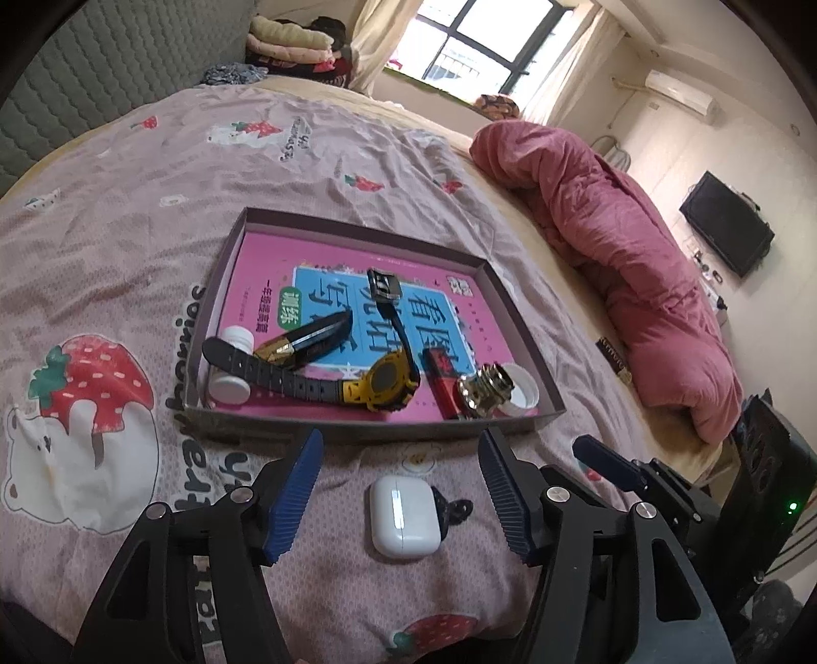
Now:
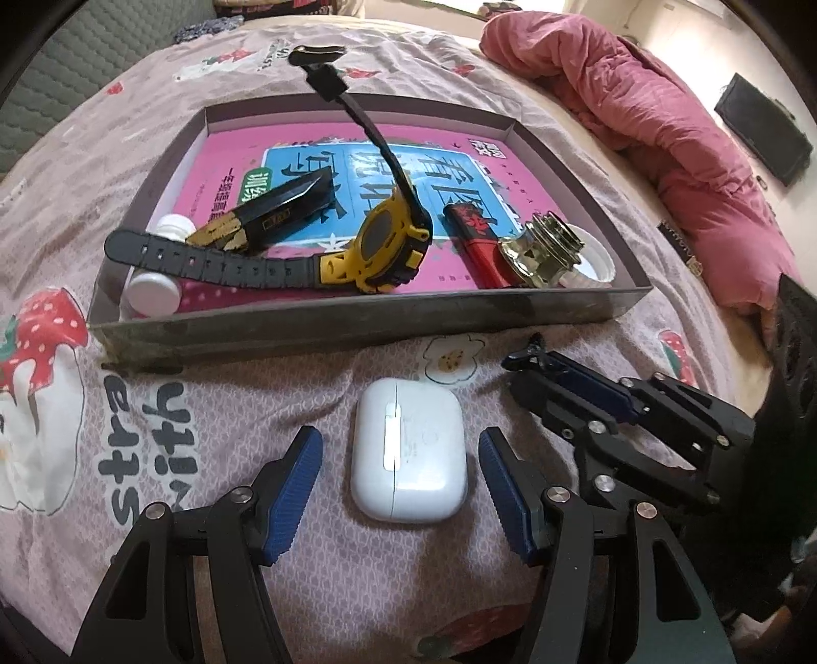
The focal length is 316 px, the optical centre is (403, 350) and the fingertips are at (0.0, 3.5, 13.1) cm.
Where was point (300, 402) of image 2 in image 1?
[325, 476]
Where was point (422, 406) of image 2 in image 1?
[412, 492]
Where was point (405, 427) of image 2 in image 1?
[404, 504]
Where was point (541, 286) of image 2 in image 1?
[481, 415]
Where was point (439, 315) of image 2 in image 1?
[415, 432]
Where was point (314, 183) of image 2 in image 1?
[340, 324]
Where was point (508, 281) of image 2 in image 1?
[460, 409]
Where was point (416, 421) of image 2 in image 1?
[409, 500]
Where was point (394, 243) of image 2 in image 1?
[396, 388]
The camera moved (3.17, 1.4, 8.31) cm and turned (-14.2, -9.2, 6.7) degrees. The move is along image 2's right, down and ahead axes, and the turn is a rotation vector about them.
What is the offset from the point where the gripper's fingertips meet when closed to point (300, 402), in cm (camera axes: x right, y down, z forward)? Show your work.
Same point in image 1: (325, 476)
Lens distortion: small
Without the rotation = (325, 476) rotated by (14.2, 9.2, -6.7) degrees = (390, 395)
Disparity in x = 390 - 300 = 90 px
Pixels from centre = 390 - 403 = -13 px
Depth = (focal length * move right - pixels from centre * move ahead) / disparity = (316 * 3.17 - (-13) * 8.31) / 90 = (1001.72 - (-108.03)) / 90 = 1109.75 / 90 = 12.3 cm
Right of the camera ~ -4.2 cm
Down from the camera ~ 2.1 cm
From the fingertips = (right, down, depth) - fingertips = (-4.2, 2.1, 12.3) - (0.0, 3.5, 13.1) = (-4.2, -1.4, -0.8) cm
Between the fingers? maybe
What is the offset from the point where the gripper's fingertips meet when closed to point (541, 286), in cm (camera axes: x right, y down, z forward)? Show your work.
Same point in image 1: (481, 415)
Lens distortion: too large to triangulate
Depth by eye ~ 14.5 cm
Right of the camera ~ 6.9 cm
Down from the camera ~ -3.2 cm
From the fingertips = (right, down, depth) - fingertips = (6.9, -3.2, 14.5) - (0.0, 3.5, 13.1) = (6.9, -6.7, 1.4) cm
Between the fingers? no
